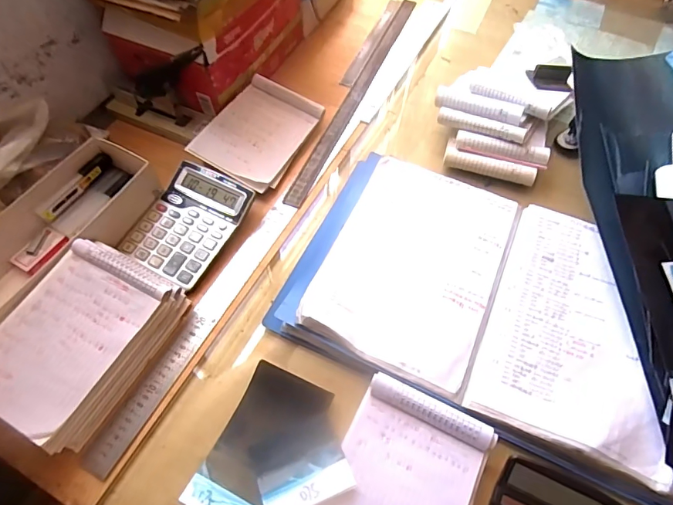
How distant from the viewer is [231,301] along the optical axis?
1.915 ft

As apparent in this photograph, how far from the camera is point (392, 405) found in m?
0.487

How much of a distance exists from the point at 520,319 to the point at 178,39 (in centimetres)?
60.9

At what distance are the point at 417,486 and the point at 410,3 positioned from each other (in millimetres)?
912

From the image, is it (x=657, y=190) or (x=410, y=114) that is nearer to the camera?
(x=657, y=190)

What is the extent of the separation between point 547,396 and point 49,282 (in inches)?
23.09

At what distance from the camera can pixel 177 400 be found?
0.516 meters

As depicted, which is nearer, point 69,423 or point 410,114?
point 69,423

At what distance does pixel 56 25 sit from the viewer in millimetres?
674

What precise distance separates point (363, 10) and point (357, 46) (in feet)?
0.464

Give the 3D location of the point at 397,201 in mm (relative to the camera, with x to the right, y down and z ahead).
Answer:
(89, -74, 642)

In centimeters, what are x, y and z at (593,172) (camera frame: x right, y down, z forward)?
(35.1, -10.9, 60.2)

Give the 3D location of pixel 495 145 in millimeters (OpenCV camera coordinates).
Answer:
(236, -159, 658)

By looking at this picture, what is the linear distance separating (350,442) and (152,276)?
0.999 feet

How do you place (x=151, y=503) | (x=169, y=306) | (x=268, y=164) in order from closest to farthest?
1. (x=151, y=503)
2. (x=169, y=306)
3. (x=268, y=164)

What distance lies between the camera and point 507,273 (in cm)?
57.2

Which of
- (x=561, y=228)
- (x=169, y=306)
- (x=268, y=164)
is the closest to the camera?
(x=169, y=306)

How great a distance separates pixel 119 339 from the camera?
0.495 meters

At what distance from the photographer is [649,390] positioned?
1.566 ft

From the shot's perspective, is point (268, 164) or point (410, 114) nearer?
point (268, 164)

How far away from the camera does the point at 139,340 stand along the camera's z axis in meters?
0.510

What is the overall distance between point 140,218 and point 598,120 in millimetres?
678

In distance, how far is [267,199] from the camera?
0.667m
